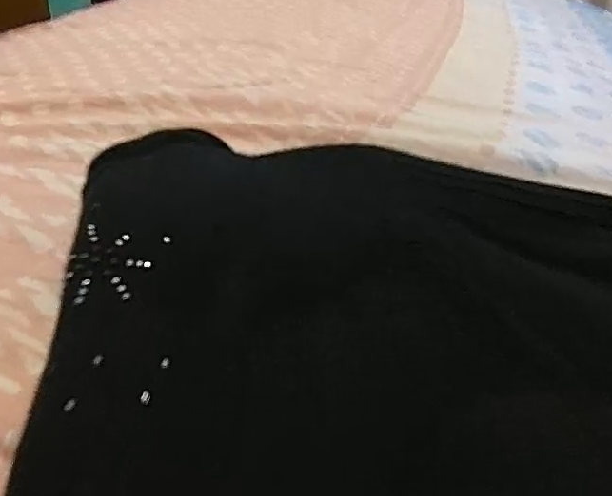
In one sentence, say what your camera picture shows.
The picture shows a black garment decorated with small shiny studs, lying on a peach, cream, white and blue patterned sheet.

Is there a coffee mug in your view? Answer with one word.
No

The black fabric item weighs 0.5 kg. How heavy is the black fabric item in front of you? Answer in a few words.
0.5 kg

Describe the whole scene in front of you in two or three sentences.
A black piece of fabric, likely a garment, lies across a patterned cloth that looks like a bedsheet. Small shiny studs on its left side form a starburst, with a few more scattered below. The cloth underneath is peach and cream, with a white and blue patterned area at the upper right.

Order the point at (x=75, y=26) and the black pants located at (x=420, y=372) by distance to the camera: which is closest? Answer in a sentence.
Of the point at (x=75, y=26) and the black pants located at (x=420, y=372), the camera is closer to the black pants located at (x=420, y=372).

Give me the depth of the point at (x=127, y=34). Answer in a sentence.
The point at (x=127, y=34) has a depth from the camera of 45.3 cm.

